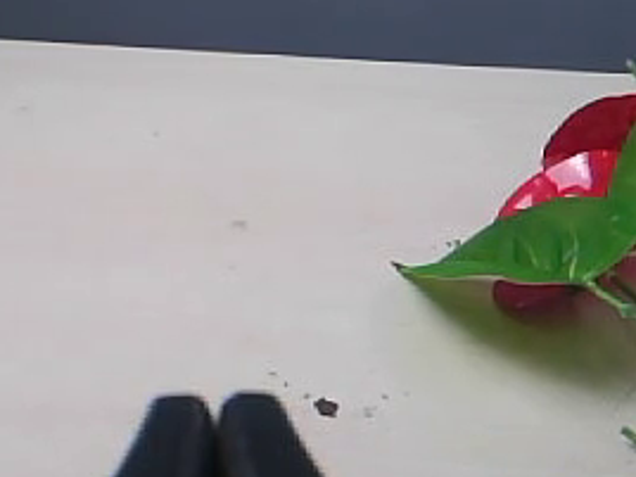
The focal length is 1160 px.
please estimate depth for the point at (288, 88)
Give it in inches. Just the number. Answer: 25.4
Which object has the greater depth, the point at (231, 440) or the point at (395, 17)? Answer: point at (395, 17)
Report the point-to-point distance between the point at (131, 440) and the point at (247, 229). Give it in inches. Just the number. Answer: 5.7
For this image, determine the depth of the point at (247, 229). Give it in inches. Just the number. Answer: 20.4
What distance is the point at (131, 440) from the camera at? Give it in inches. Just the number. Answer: 15.6
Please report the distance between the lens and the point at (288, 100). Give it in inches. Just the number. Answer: 25.0
